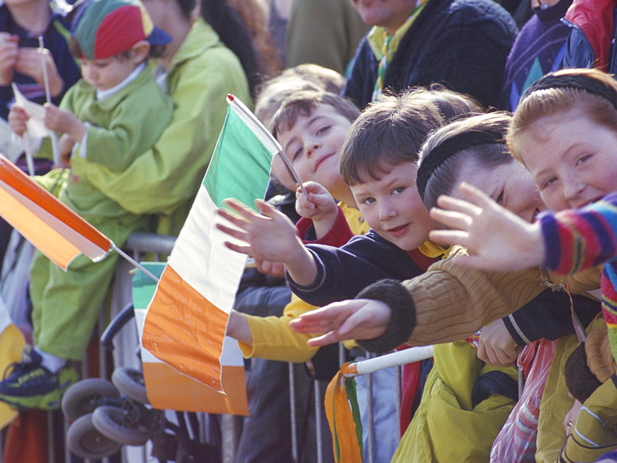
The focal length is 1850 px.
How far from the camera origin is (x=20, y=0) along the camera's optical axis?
9.60 metres

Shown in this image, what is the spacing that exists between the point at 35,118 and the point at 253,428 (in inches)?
99.9

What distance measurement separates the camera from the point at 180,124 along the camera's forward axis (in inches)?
313

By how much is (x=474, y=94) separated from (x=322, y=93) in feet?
1.66

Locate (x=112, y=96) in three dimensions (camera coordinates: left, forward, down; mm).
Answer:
(873, 8247, -602)

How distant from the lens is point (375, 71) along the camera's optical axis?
22.6ft

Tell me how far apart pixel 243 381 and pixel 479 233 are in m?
3.18

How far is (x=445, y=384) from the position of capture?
462 cm

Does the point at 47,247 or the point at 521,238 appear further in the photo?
the point at 47,247

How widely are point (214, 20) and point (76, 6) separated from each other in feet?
2.69

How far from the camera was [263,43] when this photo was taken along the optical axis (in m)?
9.07

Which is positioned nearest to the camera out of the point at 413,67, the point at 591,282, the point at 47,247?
the point at 591,282

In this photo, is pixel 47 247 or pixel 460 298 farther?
pixel 47 247

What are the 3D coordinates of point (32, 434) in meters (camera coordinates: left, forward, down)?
(1.33, 8.92, 0.98)

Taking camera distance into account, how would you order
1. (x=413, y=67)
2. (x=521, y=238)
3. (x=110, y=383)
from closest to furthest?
(x=521, y=238), (x=413, y=67), (x=110, y=383)

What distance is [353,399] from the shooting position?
5196 mm

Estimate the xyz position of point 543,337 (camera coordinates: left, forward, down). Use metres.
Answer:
(-0.50, 3.96, 0.23)

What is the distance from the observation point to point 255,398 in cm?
657

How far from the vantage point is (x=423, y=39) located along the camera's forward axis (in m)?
6.35

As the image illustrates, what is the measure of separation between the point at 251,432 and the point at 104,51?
7.35 ft

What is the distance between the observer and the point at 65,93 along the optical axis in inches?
372

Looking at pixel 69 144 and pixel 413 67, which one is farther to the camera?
pixel 69 144

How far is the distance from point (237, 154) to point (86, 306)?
13.9ft
